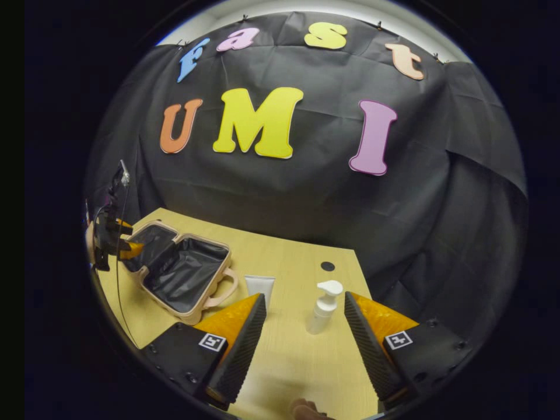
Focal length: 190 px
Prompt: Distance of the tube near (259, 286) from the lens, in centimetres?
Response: 33.0cm

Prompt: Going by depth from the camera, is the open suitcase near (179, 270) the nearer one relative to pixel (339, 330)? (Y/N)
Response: N

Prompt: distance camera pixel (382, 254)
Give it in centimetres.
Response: 76.8cm

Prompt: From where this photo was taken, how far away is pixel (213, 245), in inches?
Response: 22.6in

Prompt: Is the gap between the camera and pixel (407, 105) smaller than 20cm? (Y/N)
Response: N

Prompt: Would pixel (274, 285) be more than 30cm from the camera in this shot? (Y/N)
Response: Y

